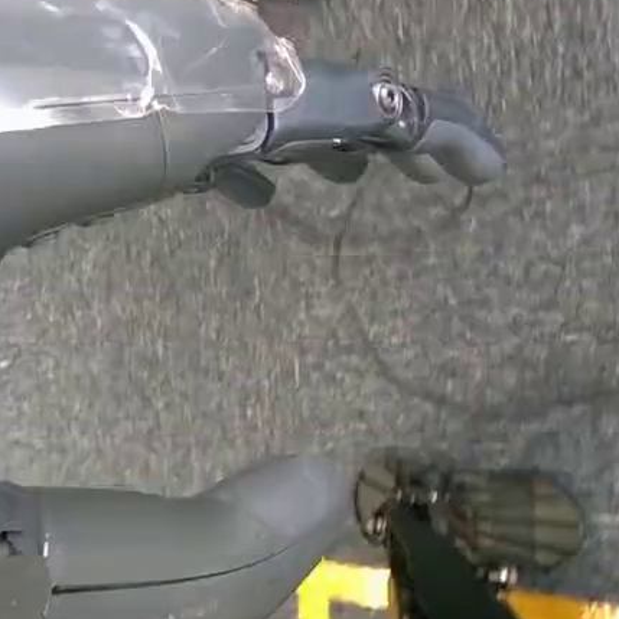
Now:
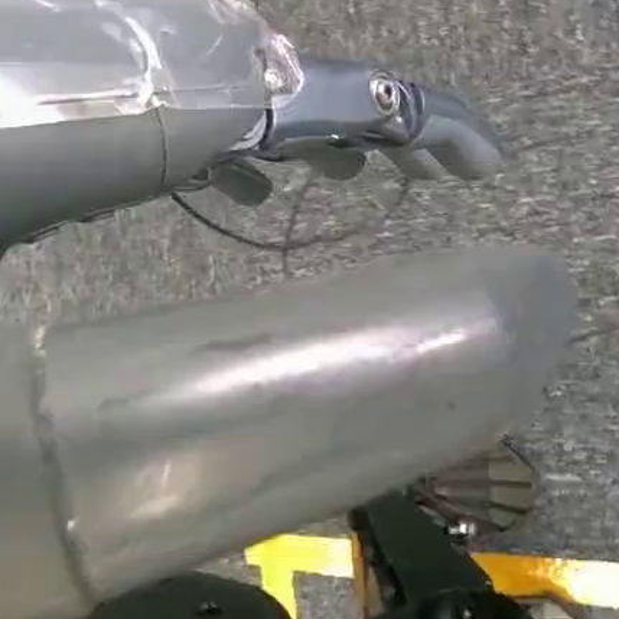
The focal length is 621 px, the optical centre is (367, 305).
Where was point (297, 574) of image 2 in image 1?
[334, 601]
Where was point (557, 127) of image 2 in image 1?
[612, 155]
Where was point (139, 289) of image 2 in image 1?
[185, 310]
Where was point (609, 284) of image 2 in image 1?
out of view
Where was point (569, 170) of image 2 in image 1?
out of view
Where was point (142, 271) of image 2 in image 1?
[188, 293]
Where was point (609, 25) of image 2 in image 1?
out of view
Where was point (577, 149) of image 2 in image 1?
out of view
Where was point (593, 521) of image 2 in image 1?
out of view
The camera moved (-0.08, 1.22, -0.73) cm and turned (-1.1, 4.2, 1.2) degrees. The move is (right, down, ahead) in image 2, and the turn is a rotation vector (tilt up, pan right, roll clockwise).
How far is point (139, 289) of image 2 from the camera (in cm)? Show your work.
In image 1: (185, 310)
Lens distortion: small
With the camera's turn undone = (185, 310) rotated by (1.1, -4.2, -1.2) degrees = (134, 302)
Disparity in y = 302 - 289 = 13 px
Pixels from centre = 302 - 305 = -3 px
Depth = (focal length * move down - pixels from centre * move ahead) / disparity = (621 * 1.22 - (-3) * (-0.73)) / 13 = (757.62 - 2.19) / 13 = 755.43 / 13 = 58.1 cm
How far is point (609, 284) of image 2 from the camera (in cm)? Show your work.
In image 1: out of view, so can't triangulate
Estimated depth ~ 44.9 cm
